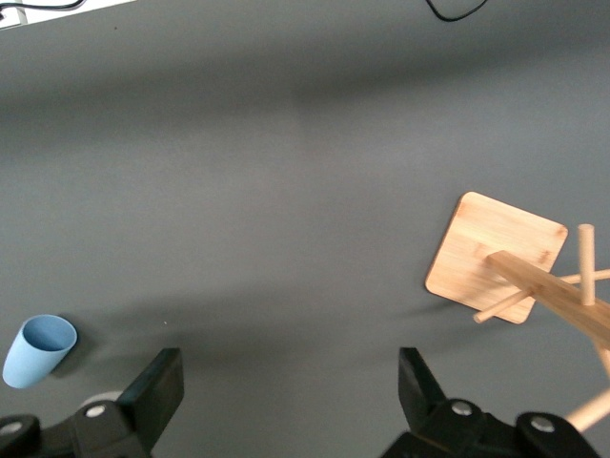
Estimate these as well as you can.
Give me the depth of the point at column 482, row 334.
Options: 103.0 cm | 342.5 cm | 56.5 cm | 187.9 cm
56.5 cm
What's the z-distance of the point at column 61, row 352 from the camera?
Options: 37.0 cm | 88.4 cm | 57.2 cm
57.2 cm
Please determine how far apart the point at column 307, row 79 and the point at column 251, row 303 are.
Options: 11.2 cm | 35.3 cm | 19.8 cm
35.3 cm
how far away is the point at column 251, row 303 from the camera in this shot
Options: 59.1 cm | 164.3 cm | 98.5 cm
59.1 cm
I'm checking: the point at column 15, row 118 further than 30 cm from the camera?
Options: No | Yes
Yes
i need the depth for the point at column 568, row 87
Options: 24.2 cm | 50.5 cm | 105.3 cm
50.5 cm
